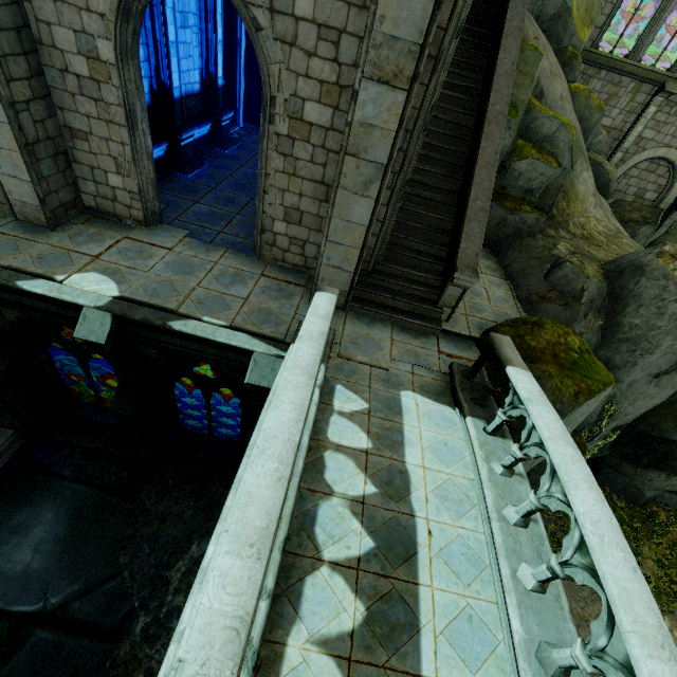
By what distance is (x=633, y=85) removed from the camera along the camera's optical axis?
1645 centimetres

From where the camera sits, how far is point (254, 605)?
6.99ft

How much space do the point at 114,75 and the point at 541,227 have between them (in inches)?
492

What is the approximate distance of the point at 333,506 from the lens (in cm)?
417

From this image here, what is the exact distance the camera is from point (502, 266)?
10.7 metres

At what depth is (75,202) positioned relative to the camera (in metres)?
7.81

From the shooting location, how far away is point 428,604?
11.9ft

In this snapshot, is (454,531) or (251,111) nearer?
(454,531)

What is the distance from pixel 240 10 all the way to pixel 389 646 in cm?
881

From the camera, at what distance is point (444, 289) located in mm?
7383

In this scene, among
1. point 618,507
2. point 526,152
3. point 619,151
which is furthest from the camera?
point 619,151

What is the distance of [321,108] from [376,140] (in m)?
1.52

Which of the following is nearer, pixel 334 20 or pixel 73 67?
pixel 334 20

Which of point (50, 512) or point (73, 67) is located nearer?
point (73, 67)

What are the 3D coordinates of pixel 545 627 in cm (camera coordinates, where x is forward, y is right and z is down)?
(345, 211, 295)

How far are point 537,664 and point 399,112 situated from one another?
6803mm

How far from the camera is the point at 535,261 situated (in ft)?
33.7

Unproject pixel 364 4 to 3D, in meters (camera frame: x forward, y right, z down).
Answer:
(5.11, 0.39, -5.04)

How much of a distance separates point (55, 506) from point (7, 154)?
8735 millimetres

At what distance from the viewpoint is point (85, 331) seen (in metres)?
6.14

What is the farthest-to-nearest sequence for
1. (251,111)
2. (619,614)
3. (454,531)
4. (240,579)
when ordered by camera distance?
(251,111), (454,531), (619,614), (240,579)

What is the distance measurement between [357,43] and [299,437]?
20.1 ft

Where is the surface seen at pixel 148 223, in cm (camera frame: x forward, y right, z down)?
(820, -460, -278)
